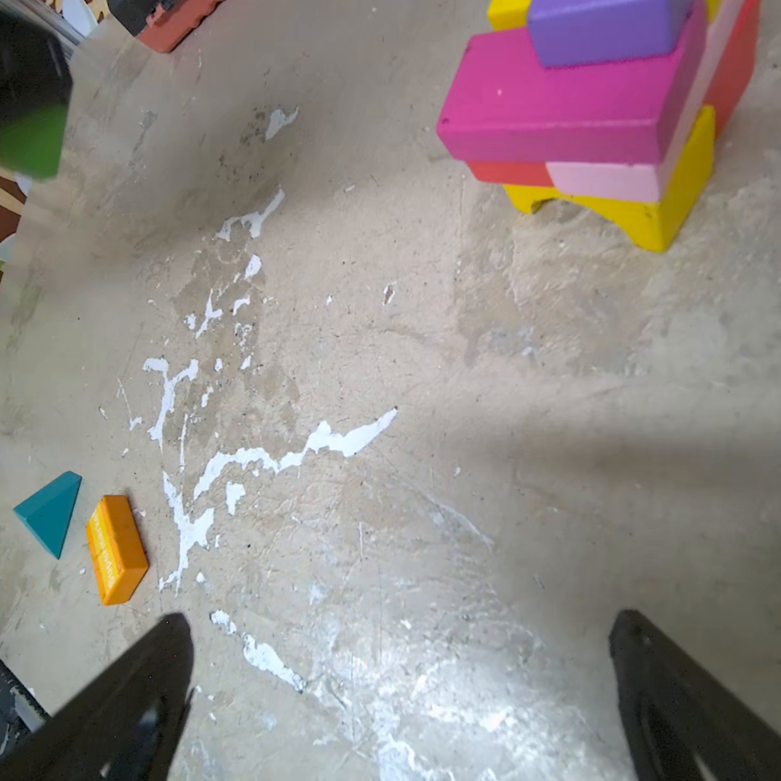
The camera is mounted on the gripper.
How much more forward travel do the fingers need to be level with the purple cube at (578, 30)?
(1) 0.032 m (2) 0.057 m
2
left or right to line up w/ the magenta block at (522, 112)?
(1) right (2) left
1
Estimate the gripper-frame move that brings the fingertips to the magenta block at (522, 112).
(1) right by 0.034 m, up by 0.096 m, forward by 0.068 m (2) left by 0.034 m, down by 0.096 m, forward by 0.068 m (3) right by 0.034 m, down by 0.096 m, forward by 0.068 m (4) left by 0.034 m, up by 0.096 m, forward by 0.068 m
1
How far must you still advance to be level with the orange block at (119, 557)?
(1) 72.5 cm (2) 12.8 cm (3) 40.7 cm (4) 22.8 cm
2
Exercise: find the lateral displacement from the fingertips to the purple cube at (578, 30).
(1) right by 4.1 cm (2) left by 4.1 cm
1
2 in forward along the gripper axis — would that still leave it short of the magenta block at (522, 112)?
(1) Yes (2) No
1
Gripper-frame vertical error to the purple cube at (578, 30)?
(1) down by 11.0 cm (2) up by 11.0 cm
2
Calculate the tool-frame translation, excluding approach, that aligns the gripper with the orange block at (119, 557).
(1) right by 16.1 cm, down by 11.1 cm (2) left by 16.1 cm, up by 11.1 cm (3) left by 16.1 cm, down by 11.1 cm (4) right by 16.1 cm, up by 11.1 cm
3
